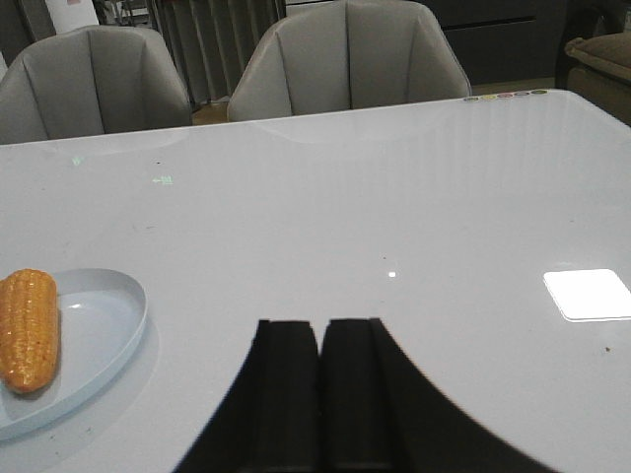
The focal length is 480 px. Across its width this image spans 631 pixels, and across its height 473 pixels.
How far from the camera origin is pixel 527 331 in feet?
1.157

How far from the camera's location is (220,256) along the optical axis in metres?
0.491

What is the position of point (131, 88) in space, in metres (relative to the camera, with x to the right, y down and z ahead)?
(-0.426, -0.323, 1.151)

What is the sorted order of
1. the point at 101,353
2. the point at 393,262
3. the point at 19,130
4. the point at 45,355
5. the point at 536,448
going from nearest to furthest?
1. the point at 536,448
2. the point at 45,355
3. the point at 101,353
4. the point at 393,262
5. the point at 19,130

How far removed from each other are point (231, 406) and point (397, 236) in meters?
0.415

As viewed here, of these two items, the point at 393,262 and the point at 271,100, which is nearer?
the point at 393,262

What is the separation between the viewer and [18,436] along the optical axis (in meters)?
0.322

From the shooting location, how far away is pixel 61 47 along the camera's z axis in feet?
3.780

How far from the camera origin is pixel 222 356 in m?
0.366

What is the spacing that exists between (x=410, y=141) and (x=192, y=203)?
0.326m

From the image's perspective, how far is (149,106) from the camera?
1.135 m

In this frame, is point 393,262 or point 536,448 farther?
point 393,262

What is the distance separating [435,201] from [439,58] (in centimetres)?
50.8

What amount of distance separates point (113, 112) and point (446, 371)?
3.594 feet

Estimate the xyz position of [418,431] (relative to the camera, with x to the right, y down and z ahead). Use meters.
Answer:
(0.016, 0.030, 0.072)

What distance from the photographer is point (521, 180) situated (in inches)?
22.13

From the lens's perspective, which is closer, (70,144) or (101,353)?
(101,353)

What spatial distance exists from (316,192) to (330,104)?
49.0 centimetres

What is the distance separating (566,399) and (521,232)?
7.89 inches

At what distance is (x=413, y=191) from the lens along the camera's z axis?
569 mm

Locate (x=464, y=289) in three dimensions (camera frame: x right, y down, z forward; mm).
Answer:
(126, 53, 403)

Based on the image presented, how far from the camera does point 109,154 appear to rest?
0.821 meters

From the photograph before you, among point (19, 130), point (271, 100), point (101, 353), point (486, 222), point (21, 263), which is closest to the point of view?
point (101, 353)
